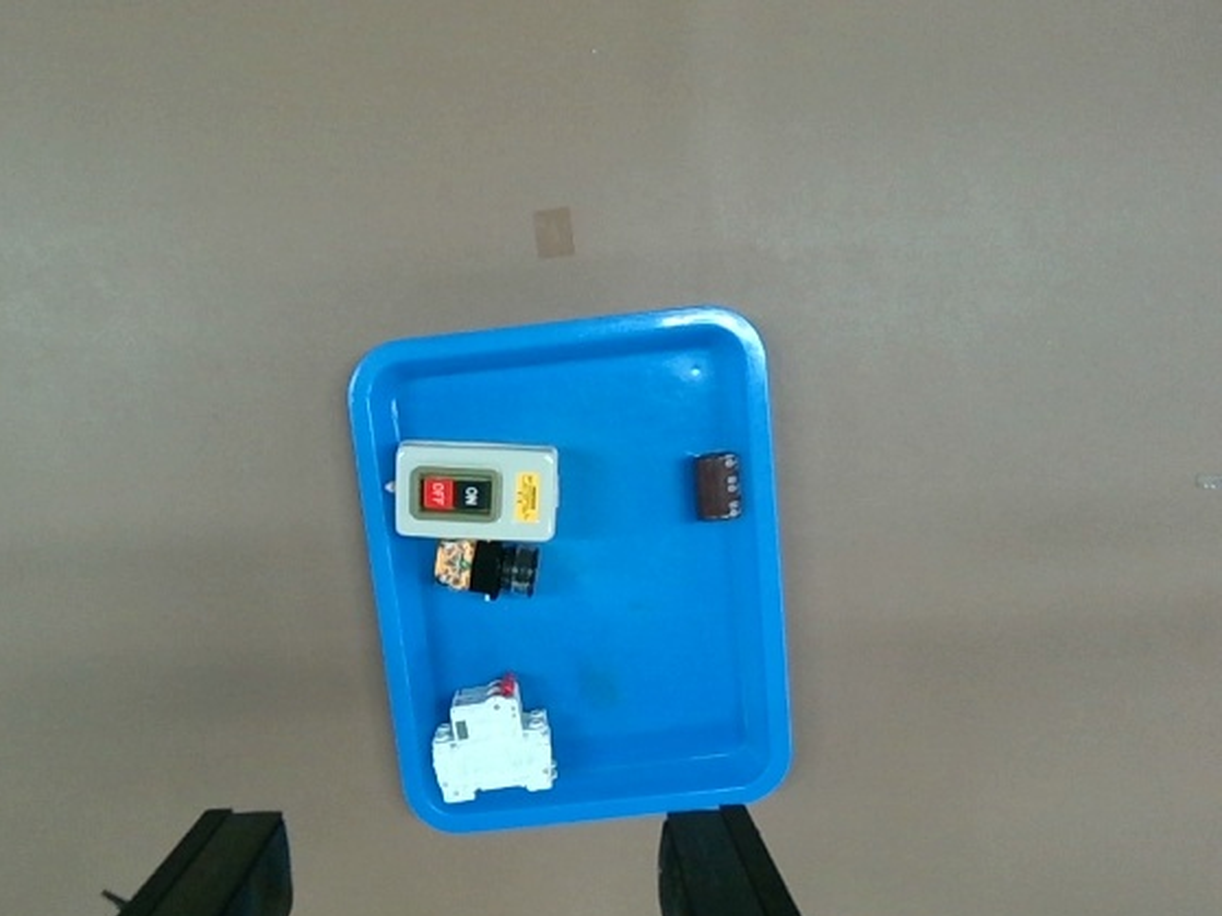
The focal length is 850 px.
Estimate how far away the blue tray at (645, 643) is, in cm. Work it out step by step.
Actual size ≈ 32.9 cm
Edges: (550, 323), (603, 817)
Size in the image = √((603 - 550)² + (817 - 323)²) = 497 px
Depth = focal length · actual size / size in the image = 850 · 32.9 / 497 = 56.3 cm
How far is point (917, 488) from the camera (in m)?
0.57
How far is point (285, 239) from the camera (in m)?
0.54
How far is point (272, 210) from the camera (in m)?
0.54
